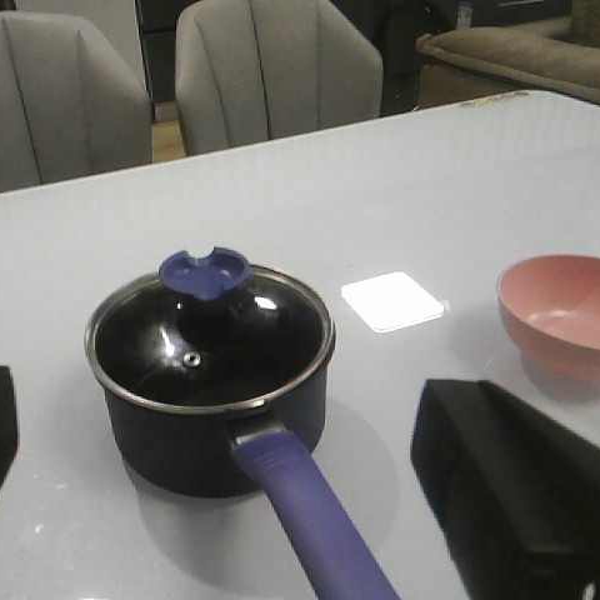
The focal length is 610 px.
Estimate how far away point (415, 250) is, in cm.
65.5
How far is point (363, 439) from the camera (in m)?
0.442
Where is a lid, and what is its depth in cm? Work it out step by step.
Location: (218, 331)
Endpoints: (87, 347), (329, 315)
Apparent size = √((329 − 87)² + (347 − 315)²) = 244 px
Physical size ≈ 16.8 cm
Depth = focal length × physical size ÷ apparent size = 610 × 16.8 ÷ 244 = 42.0 cm
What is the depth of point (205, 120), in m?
1.278
